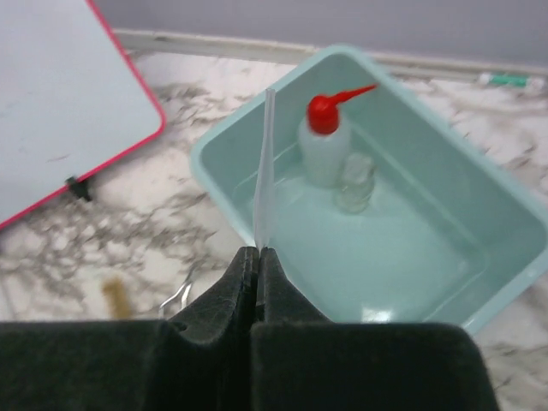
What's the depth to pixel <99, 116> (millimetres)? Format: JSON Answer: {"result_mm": 496}
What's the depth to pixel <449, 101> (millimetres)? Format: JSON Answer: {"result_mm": 513}
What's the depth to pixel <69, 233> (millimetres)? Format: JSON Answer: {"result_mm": 525}
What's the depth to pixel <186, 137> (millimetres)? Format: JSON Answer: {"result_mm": 554}
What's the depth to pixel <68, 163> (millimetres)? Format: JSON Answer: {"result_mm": 507}
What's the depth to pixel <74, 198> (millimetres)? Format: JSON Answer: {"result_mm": 545}
